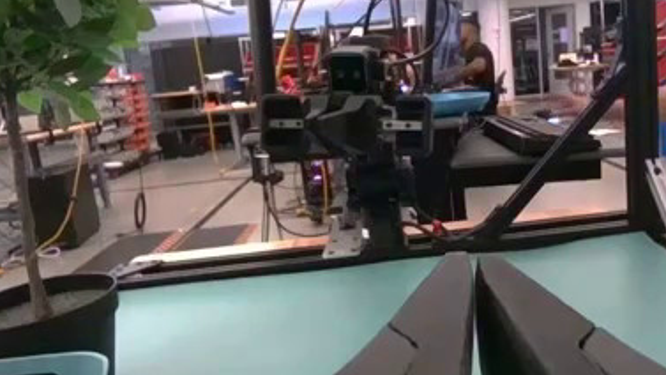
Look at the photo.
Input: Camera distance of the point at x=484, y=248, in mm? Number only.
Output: 859
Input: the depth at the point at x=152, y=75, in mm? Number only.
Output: 5118
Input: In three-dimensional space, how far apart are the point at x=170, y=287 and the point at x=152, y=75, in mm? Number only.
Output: 4560
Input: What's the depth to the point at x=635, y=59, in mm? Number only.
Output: 755
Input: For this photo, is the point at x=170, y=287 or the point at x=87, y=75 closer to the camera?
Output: point at x=87, y=75
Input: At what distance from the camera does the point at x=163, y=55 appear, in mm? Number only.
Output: 5068
